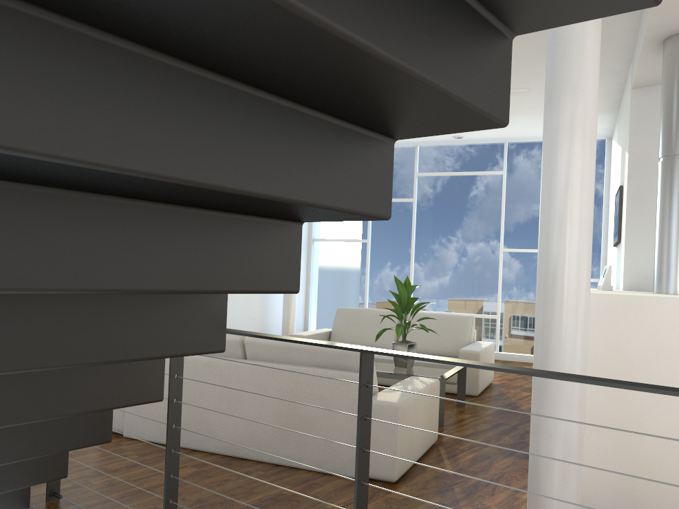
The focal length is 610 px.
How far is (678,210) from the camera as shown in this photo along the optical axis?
3158 millimetres

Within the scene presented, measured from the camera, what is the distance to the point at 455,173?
23.0 ft

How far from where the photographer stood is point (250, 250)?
1.29 metres

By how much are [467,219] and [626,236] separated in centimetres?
290

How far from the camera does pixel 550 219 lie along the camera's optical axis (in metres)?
1.74

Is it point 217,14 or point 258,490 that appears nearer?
point 217,14

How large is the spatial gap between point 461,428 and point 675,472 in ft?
4.79

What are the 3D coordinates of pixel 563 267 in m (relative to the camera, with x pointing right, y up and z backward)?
(0.63, -0.04, -1.71)

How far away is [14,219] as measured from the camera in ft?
2.96

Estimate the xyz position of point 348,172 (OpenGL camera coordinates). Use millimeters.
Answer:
(17, 154, -1153)

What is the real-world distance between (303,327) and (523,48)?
14.7 feet

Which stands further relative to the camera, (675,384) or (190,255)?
(675,384)

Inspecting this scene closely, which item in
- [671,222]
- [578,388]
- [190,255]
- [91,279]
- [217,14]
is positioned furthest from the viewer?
[671,222]

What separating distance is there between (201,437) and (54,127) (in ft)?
7.94

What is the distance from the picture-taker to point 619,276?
14.6 feet

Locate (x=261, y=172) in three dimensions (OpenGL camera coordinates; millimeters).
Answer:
(-124, 129, -970)

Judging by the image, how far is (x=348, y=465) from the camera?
8.51 feet

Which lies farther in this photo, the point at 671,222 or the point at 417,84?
the point at 671,222

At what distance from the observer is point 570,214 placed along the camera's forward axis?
1715mm

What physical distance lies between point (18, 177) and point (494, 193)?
641cm

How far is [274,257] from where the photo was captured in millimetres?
1348

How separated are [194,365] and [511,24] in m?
2.28

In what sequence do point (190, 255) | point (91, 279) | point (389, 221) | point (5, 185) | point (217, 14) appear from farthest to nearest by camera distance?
point (389, 221), point (190, 255), point (91, 279), point (5, 185), point (217, 14)
